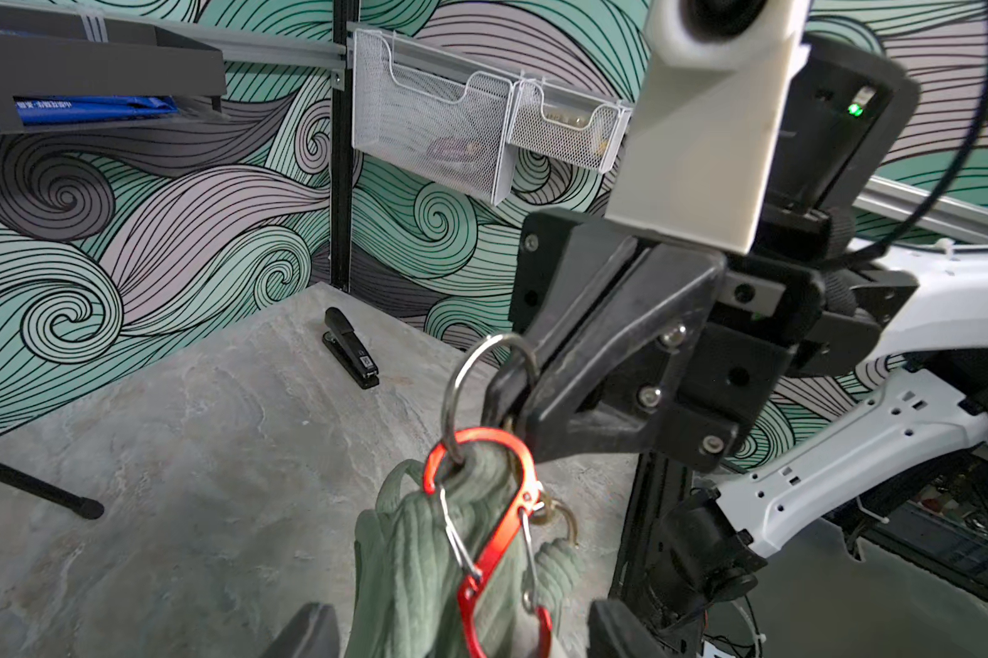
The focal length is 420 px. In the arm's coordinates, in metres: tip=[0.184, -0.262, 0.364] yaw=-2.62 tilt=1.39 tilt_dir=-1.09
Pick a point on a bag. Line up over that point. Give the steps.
Bag: at (408, 587)
Going straight down, the gripper lands at: (458, 632)
Gap right in the picture ≈ -0.013 m
Gap up in the picture ≈ 0.005 m
Picture right, in the arm's axes = (cos(yaw), sin(yaw)) = (cos(-2.62), sin(-2.62)) = (-0.867, -0.498)
Picture up, in the arm's axes = (-sin(yaw), cos(yaw)) = (0.498, -0.867)
Move = gap right × picture right + gap up × picture up = -0.013 × (-0.867, -0.498) + 0.005 × (0.498, -0.867) = (0.014, 0.002) m
Target = tip + move = (0.184, -0.262) + (0.014, 0.002) = (0.198, -0.260) m
Length of the move = √(0.014² + 0.002²) = 0.014 m
Lined up before the move (within 0.02 m)? 0.014 < 0.02, so yes
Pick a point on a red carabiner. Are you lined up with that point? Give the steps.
Red carabiner: at (499, 534)
Going straight down, the gripper lands at: (458, 632)
Gap right in the picture ≈ 0.008 m
Gap up in the picture ≈ 0.015 m
Picture right, in the arm's axes = (cos(yaw), sin(yaw)) = (cos(-2.62), sin(-2.62)) = (-0.867, -0.498)
Picture up, in the arm's axes = (-sin(yaw), cos(yaw)) = (0.498, -0.867)
Move = gap right × picture right + gap up × picture up = 0.008 × (-0.867, -0.498) + 0.015 × (0.498, -0.867) = (0.001, -0.017) m
Target = tip + move = (0.184, -0.262) + (0.001, -0.017) = (0.185, -0.279) m
Length of the move = √(0.001² + (-0.017)²) = 0.017 m
Lined up (within 0.02 m)? 0.017 < 0.02, so yes
